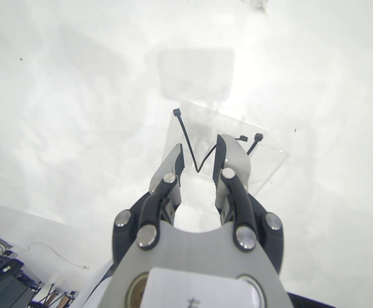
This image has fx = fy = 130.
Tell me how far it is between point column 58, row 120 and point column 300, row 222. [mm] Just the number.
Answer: 350
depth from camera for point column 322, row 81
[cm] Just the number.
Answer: 10.9
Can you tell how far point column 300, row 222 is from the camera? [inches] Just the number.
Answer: 7.2
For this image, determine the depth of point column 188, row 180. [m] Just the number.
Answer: 0.178
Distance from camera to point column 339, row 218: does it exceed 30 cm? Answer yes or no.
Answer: No.
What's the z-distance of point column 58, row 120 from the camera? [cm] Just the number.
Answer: 16.5
